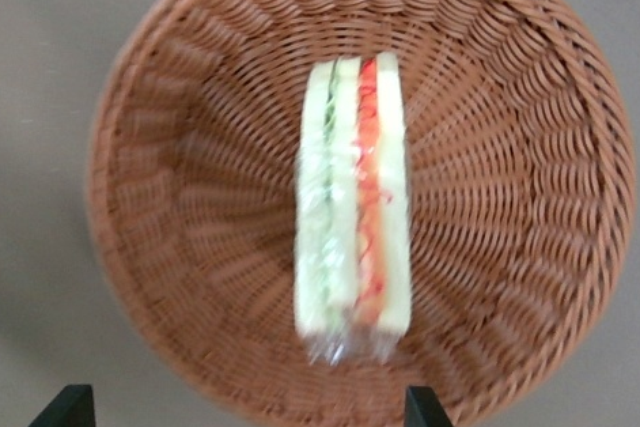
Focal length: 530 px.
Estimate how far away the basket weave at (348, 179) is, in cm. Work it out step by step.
Physical size ~ 28.8 cm
Edges: (90, 179), (633, 179)
Size in the image = 633 - 90 = 543 px
Distance = focal length * physical size / size in the image = 530 * 28.8 / 543 = 28.1 cm
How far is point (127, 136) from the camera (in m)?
0.30
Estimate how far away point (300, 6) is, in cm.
29.3
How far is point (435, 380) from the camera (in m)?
0.33
